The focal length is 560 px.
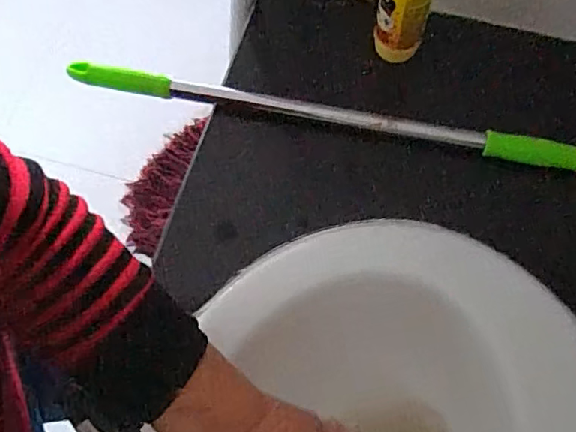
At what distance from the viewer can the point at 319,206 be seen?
604mm

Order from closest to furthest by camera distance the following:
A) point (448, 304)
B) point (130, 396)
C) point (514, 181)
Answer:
point (130, 396)
point (448, 304)
point (514, 181)

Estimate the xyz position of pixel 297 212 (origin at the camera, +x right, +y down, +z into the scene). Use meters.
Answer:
(0.011, -0.004, 0.606)

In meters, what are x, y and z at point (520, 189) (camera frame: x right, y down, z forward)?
(0.248, -0.028, 0.581)

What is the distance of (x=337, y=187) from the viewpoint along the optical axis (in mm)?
601

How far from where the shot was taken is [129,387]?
400 mm

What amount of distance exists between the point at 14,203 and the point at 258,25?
0.45 meters

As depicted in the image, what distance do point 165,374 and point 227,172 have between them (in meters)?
0.26

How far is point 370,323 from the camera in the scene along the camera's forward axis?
0.54 metres

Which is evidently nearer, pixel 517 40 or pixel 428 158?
pixel 428 158

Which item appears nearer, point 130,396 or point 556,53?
point 130,396

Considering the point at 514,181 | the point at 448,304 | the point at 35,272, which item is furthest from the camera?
the point at 514,181

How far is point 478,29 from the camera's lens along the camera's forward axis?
2.132 feet

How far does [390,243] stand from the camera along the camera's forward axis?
0.54 meters

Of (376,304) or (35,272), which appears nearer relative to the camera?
(35,272)

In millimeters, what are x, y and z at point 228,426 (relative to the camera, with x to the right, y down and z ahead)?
(-42, 149, 402)

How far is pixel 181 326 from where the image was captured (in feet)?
1.34

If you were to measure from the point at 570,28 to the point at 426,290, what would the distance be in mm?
354

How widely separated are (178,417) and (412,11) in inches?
16.91

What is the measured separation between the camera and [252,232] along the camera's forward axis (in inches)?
23.91

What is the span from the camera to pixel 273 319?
54.9 centimetres

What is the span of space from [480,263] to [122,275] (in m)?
0.33

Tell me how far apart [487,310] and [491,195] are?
0.14 m
